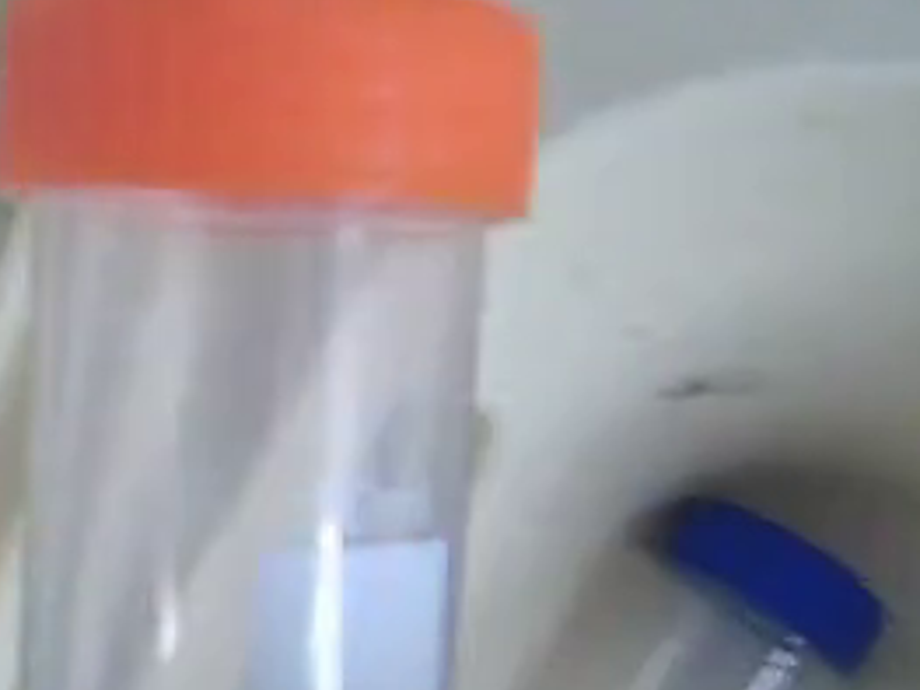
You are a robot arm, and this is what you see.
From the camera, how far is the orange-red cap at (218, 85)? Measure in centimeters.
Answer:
~8.8 cm
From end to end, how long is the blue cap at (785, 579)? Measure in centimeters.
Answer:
~3.7 cm
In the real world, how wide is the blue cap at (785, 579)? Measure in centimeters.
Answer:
~1.5 cm
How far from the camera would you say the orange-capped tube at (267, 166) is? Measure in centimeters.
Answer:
~8.8 cm
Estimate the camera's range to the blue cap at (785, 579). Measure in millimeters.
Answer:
~270 mm
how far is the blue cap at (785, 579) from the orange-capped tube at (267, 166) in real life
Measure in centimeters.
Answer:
~20.4 cm
